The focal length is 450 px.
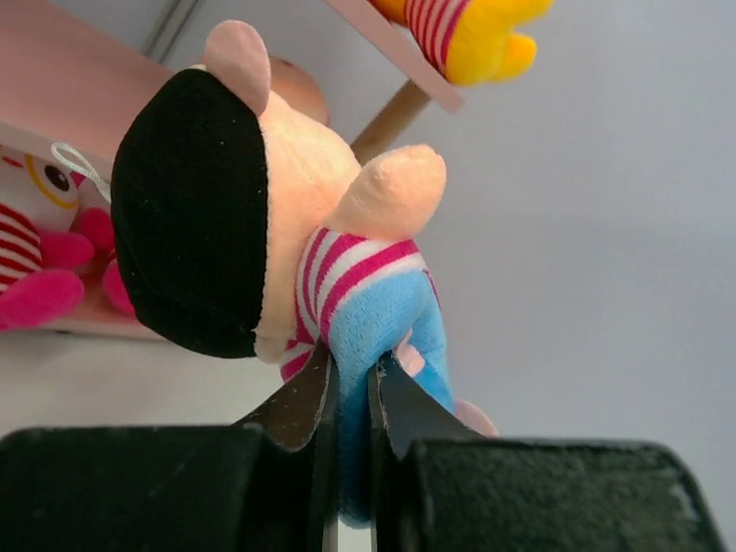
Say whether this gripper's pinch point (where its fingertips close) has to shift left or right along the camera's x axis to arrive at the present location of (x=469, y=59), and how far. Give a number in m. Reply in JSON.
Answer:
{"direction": "right", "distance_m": 0.079}

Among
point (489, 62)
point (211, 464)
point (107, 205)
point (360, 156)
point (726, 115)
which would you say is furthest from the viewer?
point (726, 115)

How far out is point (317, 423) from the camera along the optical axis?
76 mm

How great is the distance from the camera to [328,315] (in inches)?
4.78

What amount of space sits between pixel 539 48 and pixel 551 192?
6.91 inches

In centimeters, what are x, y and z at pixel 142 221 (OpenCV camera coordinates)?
(-7.7, -2.0, 15.2)

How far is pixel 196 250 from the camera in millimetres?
150

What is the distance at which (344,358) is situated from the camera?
11.3 cm

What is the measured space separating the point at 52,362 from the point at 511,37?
44.8 centimetres

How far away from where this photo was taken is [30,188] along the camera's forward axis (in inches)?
13.07

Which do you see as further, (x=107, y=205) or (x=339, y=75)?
(x=339, y=75)

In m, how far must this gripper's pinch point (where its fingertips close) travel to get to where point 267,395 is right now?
0.391

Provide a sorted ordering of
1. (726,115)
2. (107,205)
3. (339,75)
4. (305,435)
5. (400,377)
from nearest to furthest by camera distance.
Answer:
(305,435), (400,377), (107,205), (726,115), (339,75)

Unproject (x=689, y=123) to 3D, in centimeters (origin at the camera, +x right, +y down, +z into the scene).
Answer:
(37.5, -18.2, 51.9)

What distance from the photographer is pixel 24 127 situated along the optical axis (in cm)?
24.4

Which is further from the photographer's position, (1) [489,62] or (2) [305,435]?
(1) [489,62]

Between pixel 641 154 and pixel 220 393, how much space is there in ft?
1.834

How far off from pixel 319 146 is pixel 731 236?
0.589m

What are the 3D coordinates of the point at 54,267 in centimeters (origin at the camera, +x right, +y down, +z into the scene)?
(-24.5, -1.0, 34.8)

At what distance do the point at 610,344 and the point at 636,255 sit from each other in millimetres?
125

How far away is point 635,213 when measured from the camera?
559 mm

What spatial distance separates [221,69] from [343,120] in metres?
0.524

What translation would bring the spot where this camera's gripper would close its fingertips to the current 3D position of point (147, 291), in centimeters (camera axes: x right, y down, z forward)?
(-7.5, -1.6, 1.1)

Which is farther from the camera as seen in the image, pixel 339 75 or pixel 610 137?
pixel 339 75

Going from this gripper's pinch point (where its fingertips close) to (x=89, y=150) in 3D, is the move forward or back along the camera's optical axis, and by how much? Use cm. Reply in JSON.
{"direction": "forward", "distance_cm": 11.9}

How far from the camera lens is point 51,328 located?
37.3 centimetres

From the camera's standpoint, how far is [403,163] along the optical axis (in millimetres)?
121
